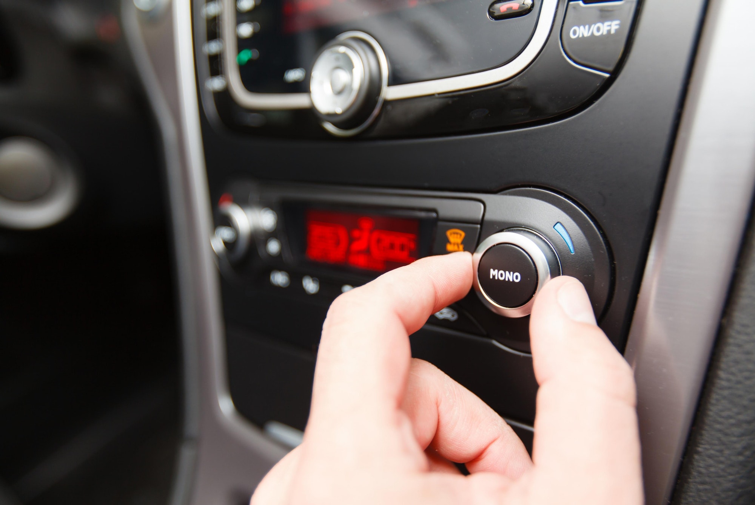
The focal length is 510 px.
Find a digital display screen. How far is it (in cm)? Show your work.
Location: (361, 239)
Endpoints: (306, 235), (418, 245)
Apparent span = √((418 - 306)² + (245 - 235)²) = 112 px
True span ≈ 5.1 cm
Distance = focal length · true span / apparent span = 510 · 5.1 / 112 = 23.2 cm
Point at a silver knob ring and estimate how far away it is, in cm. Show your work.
Location: (535, 260)
Endpoints: (509, 316), (513, 231)
Apparent span = √((513 - 509)² + (316 - 231)²) = 85 px
True span ≈ 3.1 cm
Distance = focal length · true span / apparent span = 510 · 3.1 / 85 = 18.6 cm
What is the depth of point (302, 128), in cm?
23.8
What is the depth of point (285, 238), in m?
0.259
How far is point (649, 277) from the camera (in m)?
0.173
